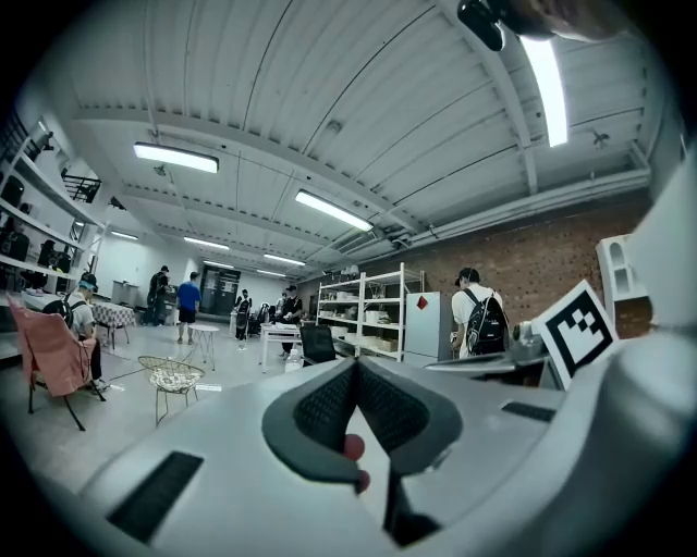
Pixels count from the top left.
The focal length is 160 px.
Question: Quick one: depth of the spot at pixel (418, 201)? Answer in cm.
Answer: 232.1 cm

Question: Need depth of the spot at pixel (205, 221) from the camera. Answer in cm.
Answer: 314.8 cm

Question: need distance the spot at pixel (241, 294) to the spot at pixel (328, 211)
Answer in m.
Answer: 4.484 m

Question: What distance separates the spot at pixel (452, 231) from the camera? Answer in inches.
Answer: 90.4 in

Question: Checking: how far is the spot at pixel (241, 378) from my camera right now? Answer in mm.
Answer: 2001 mm

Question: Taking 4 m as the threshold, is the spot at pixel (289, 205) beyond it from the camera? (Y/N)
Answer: N

